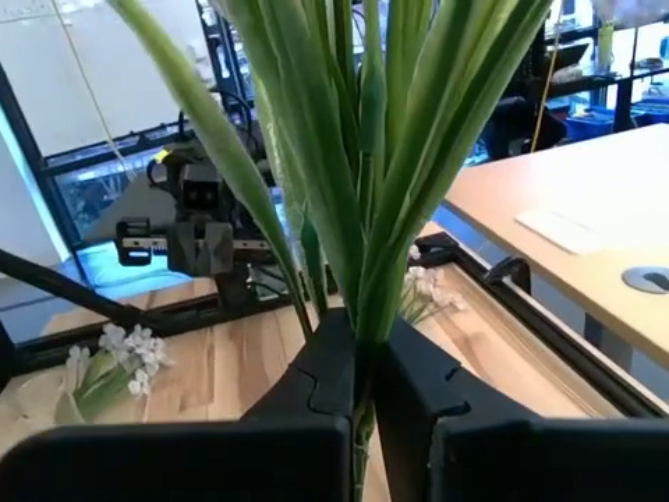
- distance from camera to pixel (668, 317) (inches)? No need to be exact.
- 22 in
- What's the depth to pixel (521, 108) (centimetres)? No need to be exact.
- 240 cm
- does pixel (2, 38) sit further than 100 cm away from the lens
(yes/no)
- yes
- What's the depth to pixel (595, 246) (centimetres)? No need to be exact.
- 75 cm
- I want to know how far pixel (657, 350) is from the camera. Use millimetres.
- 526 mm
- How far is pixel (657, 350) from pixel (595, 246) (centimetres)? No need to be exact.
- 26 cm
